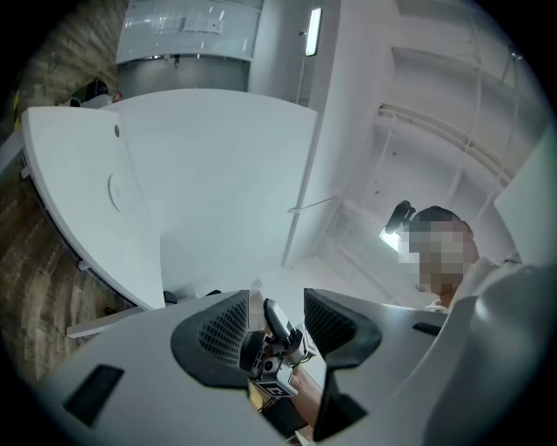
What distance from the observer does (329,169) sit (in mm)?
1465

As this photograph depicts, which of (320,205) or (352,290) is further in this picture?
(352,290)

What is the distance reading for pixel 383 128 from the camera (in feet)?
4.47

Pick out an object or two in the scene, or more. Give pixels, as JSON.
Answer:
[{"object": "plate", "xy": [113, 191]}]

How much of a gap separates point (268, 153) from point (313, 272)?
2.36 m

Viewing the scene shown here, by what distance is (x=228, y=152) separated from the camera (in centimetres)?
78.3

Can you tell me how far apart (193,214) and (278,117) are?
0.97 m

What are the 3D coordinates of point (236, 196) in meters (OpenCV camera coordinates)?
(-0.345, -0.222, 1.022)

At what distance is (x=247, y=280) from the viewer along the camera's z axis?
1.97 m

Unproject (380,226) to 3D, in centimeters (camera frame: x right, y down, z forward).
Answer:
(161.1, 3.6, 176.9)

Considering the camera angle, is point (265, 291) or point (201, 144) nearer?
point (201, 144)

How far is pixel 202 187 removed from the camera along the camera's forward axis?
818 millimetres

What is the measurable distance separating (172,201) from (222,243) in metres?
0.62

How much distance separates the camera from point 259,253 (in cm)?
171.9

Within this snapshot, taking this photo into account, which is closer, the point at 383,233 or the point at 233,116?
the point at 233,116

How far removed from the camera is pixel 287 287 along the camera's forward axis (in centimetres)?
225.1

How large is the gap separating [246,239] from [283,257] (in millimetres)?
978

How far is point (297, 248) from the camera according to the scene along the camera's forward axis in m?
2.15
